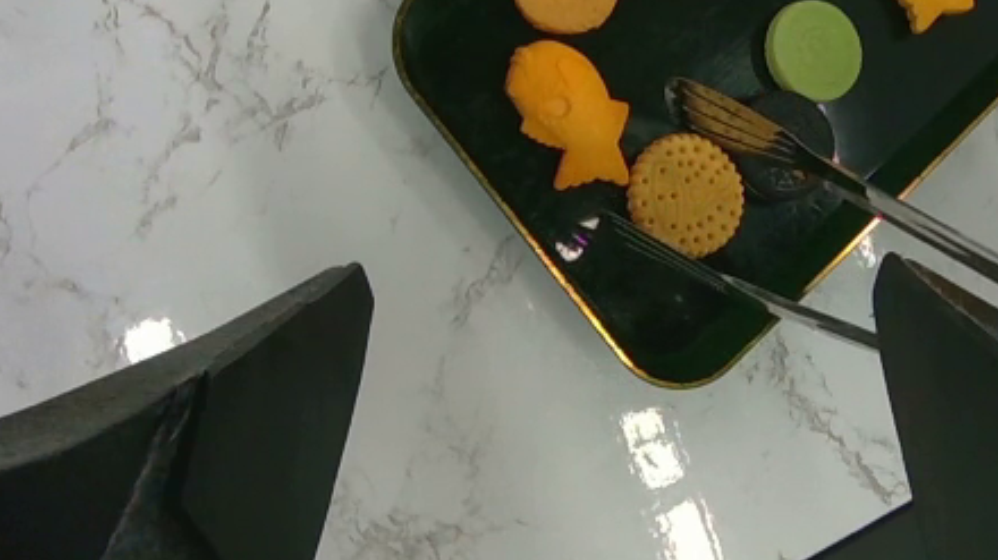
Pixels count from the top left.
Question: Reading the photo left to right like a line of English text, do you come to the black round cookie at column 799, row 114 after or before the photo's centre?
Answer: after

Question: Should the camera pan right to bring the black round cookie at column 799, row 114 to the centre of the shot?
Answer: yes

